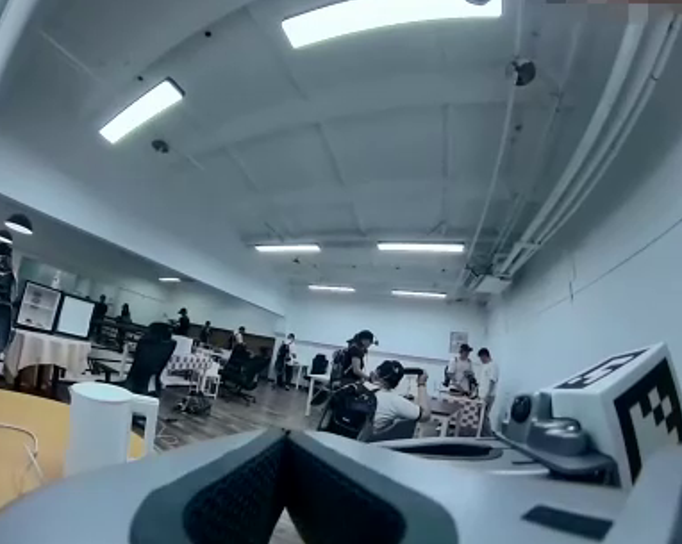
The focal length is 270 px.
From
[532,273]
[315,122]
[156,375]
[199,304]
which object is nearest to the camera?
[156,375]

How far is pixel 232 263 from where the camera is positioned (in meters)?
5.766

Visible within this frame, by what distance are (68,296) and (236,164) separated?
295.6 centimetres

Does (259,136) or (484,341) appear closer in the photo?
(259,136)

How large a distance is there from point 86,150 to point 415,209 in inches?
199.89

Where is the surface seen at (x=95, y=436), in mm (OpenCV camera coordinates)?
(-474, 325, 332)

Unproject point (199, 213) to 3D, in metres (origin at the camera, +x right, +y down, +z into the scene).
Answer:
(-2.743, -1.227, 4.783)

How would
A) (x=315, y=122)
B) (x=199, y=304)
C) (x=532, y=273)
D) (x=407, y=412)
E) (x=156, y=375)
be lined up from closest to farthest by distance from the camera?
(x=407, y=412) < (x=156, y=375) < (x=315, y=122) < (x=532, y=273) < (x=199, y=304)

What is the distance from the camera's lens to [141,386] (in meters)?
1.821

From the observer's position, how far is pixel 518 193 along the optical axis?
11.880ft

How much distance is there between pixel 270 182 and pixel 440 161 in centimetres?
254.4

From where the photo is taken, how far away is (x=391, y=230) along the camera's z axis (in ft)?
17.208

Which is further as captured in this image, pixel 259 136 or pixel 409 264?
pixel 409 264

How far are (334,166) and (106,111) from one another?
3249mm

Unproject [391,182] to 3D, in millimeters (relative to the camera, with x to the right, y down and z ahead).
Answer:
(772, -1322, 3997)

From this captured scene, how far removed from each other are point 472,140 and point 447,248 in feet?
4.806

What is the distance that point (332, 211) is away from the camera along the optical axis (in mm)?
4846

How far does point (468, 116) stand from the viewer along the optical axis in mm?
2760

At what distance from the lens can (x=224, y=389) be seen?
4624 mm

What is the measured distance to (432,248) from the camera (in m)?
3.895

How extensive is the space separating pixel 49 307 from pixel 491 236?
646.2 cm

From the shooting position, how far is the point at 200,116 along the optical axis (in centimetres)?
289.9

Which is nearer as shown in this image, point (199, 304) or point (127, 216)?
point (127, 216)
